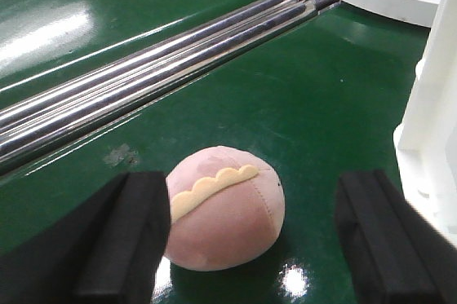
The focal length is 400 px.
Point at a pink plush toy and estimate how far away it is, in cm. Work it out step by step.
Pixel: (225, 191)
Edges: (224, 268), (226, 146)
Span in the image = √((226 - 224)² + (268 - 146)²) = 122 px
Physical span ≈ 7.7 cm
Distance from the camera = focal length × physical span / span in the image = 400 × 7.7 / 122 = 25.2 cm
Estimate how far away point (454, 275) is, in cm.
7.0
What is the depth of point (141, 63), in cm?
47.1
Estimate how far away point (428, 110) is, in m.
0.307
